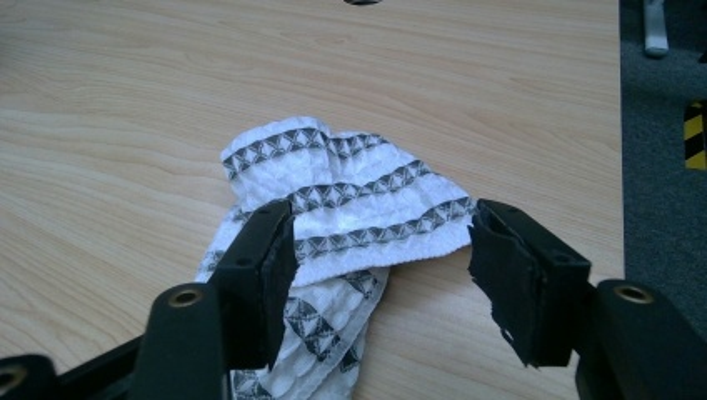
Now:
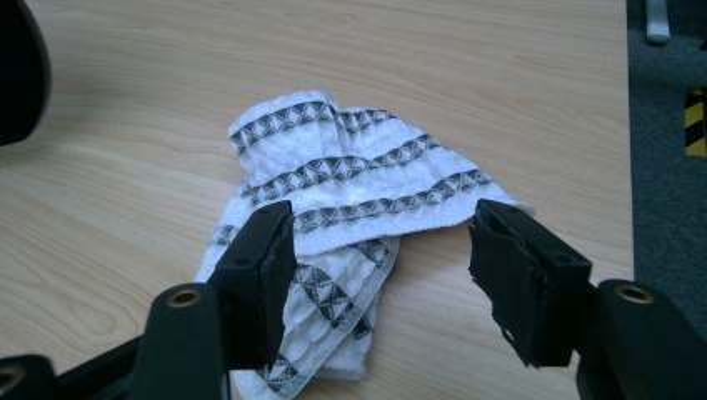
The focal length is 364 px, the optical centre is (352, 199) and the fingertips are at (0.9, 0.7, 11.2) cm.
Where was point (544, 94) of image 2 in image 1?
[537, 117]
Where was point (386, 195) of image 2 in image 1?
[375, 223]
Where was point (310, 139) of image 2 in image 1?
[300, 166]
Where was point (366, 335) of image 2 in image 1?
[352, 368]
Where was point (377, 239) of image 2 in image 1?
[365, 270]
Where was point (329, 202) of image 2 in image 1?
[318, 230]
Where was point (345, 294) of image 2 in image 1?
[332, 327]
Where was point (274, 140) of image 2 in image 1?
[265, 167]
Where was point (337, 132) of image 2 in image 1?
[328, 159]
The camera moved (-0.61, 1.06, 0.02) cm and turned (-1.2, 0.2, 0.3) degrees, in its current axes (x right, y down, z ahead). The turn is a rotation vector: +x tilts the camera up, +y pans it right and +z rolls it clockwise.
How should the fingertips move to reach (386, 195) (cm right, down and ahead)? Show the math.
Same point in image 1: (375, 223)
Lens distortion: small
With the camera's turn undone = (375, 223) rotated by (1.2, -0.2, -0.3) degrees = (374, 215)
Parallax in y = 215 - 195 = 20 px
Pixels from centre = 215 - 199 = 16 px
Depth = (focal length · move down - pixels from centre · move ahead) / parallax = (364 · 1.06 - 16 · 0.02) / 20 = (385.84 - 0.32) / 20 = 385.52 / 20 = 19.3 cm
Right of the camera = (x - centre x) · depth / focal length = (386 - 352) · 19.3 / 364 = 1.8 cm
Down from the camera = (y - centre y) · depth / focal length = (195 - 199) · 19.3 / 364 = -0.2 cm
Offset = (right, down, depth) - fingertips = (1.8, -0.2, 19.3) - (0.9, 0.7, 11.2) = (0.9, -0.9, 8.1) cm
Would closing now pinch that exact spot? no
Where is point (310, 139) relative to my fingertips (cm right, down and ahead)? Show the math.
Same point in image 1: (300, 166)
Lens distortion: small
With the camera's turn undone = (300, 166) rotated by (1.2, -0.2, -0.3) degrees = (298, 159)
Parallax in y = 159 - 139 = 20 px
Pixels from centre = 159 - 199 = -40 px
Depth = (focal length · move down - pixels from centre · move ahead) / parallax = (364 · 1.06 - (-40) · 0.02) / 20 = (385.84 - (-0.8)) / 20 = 386.64 / 20 = 19.3 cm
Right of the camera = (x - centre x) · depth / focal length = (310 - 352) · 19.3 / 364 = -2.2 cm
Down from the camera = (y - centre y) · depth / focal length = (139 - 199) · 19.3 / 364 = -3.2 cm
Offset = (right, down, depth) - fingertips = (-2.2, -3.2, 19.3) - (0.9, 0.7, 11.2) = (-3.1, -3.9, 8.1) cm
Would closing now pinch that exact spot? no
